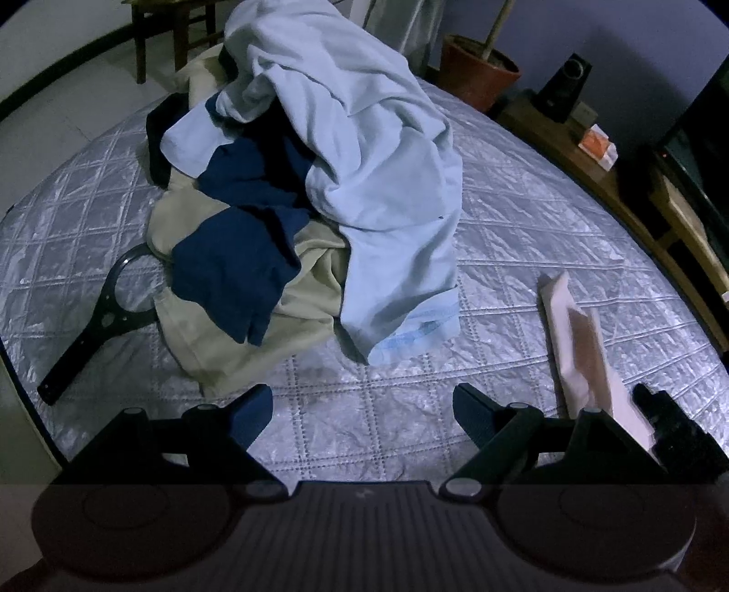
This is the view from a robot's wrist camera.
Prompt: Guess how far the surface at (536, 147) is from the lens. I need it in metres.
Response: 0.793 metres.

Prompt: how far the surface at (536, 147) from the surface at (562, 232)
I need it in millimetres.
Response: roughly 602 millimetres

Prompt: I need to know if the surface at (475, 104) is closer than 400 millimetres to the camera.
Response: nope

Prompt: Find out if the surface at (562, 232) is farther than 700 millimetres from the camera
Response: nope

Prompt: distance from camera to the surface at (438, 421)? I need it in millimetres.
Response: The depth is 240 millimetres.

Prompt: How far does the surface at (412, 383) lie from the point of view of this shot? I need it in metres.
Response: Depth: 0.248 metres.

